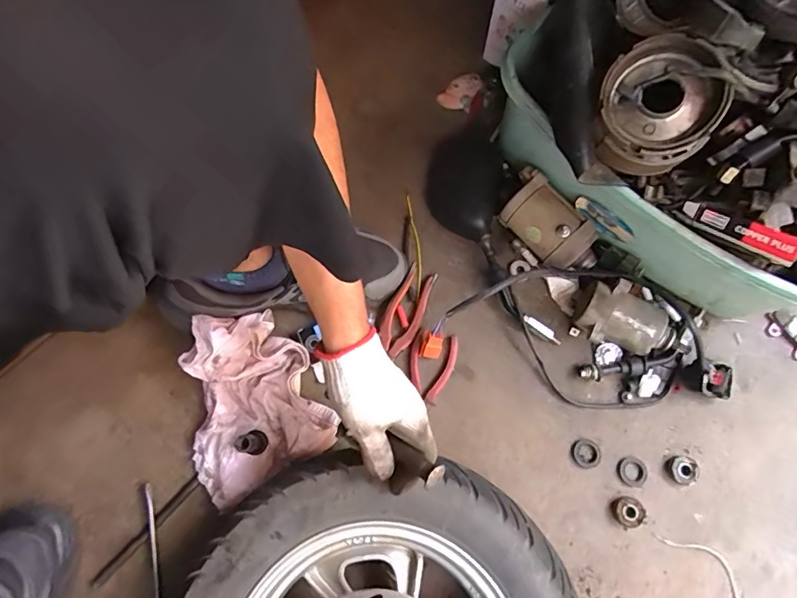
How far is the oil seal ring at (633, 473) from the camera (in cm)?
53.1
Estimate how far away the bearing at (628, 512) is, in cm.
51.8
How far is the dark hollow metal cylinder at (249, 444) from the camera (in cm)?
51.4
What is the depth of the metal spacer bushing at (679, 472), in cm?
53.0
